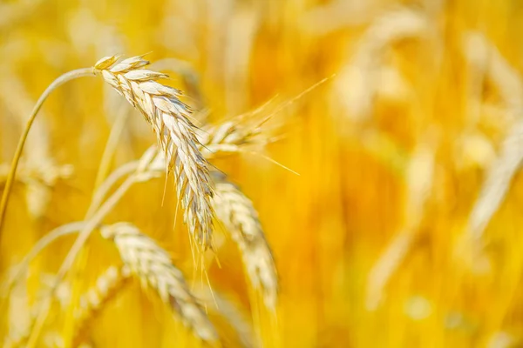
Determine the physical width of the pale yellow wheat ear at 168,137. Roughly 15 millimetres.
